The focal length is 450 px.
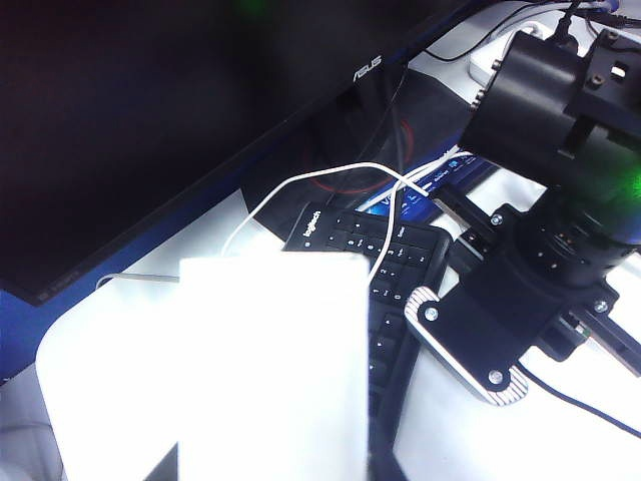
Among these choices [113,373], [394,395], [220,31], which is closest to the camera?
[220,31]

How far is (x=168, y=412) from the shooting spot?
0.402 m

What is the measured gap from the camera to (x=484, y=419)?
338 mm

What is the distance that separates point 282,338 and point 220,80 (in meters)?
0.247

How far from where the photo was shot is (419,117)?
49.7 centimetres

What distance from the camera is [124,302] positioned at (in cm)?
47.8

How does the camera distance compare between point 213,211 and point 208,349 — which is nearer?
point 208,349

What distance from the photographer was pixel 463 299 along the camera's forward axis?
25.9 cm

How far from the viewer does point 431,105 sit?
50.3cm

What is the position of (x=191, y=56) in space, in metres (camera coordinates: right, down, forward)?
(-0.084, -0.113, 0.278)

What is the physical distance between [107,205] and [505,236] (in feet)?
0.867

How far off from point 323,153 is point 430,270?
0.581ft

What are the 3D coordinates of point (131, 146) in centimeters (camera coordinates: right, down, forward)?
(-12.7, -6.1, 29.4)

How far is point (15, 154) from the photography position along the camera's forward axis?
0.253m

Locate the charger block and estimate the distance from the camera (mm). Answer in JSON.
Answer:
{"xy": [265, 366], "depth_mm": 97}

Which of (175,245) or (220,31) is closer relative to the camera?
(220,31)

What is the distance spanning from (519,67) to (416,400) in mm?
254

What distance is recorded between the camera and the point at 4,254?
0.288 m
